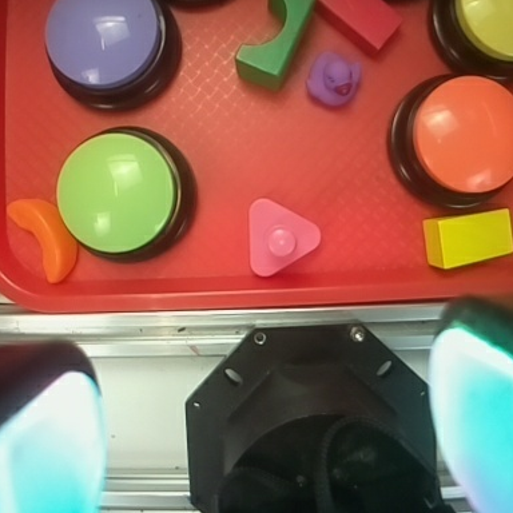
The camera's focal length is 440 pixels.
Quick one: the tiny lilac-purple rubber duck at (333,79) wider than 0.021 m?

yes

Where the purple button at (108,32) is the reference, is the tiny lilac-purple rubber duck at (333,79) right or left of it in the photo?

right

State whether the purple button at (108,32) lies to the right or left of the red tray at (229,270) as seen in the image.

left

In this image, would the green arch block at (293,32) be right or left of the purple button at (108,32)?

right

